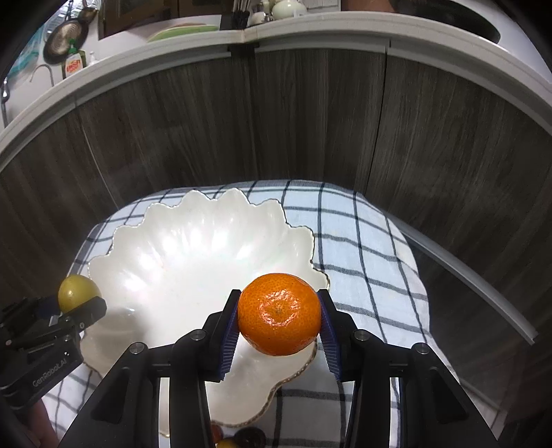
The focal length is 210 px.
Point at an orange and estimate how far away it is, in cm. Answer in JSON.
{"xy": [279, 314], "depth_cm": 9.0}
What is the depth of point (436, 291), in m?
0.373
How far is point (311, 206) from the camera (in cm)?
34.4
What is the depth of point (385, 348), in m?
0.063
